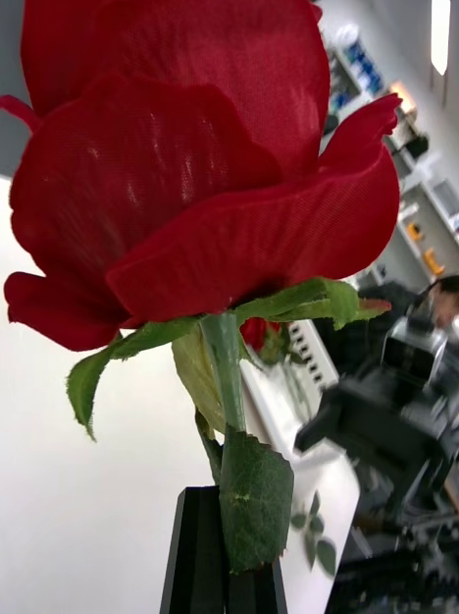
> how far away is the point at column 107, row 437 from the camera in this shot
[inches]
It's roughly 16.5 inches from the lens.
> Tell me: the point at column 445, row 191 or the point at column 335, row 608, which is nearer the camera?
I'd say the point at column 335, row 608.
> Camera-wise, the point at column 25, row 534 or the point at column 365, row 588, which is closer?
The point at column 25, row 534 is closest.
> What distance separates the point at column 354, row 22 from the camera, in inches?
Somewhere near 197.1 inches.
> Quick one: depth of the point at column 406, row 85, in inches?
Around 194.2 inches.
